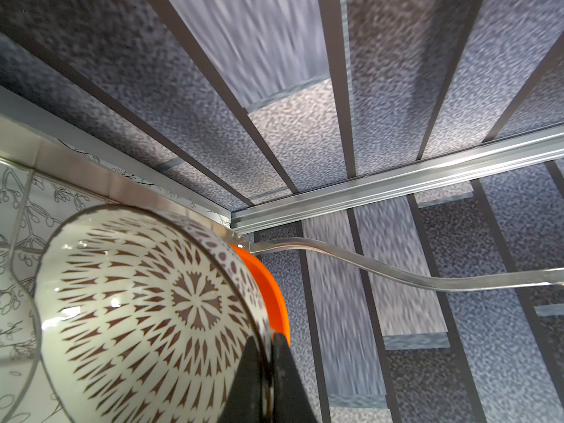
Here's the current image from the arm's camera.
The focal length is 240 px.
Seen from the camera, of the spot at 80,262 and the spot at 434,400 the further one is the spot at 434,400.
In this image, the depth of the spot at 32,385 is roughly 4.7 in.
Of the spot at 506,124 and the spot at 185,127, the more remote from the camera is the spot at 506,124.
